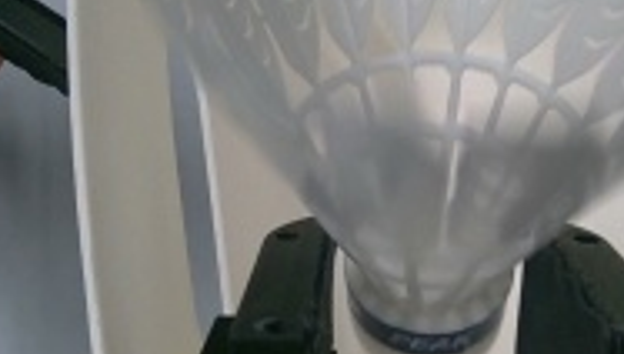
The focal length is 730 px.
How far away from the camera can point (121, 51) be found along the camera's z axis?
0.472ft

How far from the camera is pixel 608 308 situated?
0.235ft

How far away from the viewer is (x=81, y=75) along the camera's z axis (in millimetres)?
127

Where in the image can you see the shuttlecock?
[452, 101]

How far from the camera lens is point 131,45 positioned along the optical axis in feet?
0.487

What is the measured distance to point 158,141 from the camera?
14.7 centimetres

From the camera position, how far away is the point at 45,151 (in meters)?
0.297

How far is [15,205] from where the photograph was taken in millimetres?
291

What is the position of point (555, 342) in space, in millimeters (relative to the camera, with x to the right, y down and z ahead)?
(28, 19, 82)

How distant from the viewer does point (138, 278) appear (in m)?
0.122

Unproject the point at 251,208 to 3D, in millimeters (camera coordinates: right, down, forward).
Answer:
(-15, 8, 189)
